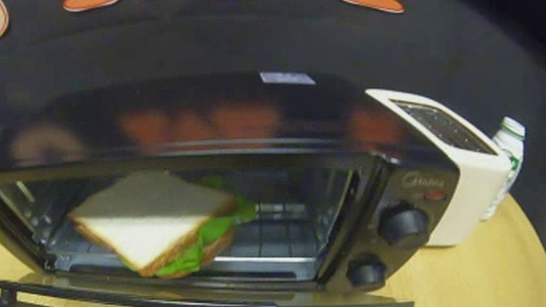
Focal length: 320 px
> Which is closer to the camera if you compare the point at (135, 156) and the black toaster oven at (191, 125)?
point at (135, 156)
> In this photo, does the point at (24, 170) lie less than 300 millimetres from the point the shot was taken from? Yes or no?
yes
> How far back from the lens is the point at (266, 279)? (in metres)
0.279
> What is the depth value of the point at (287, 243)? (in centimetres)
30.8
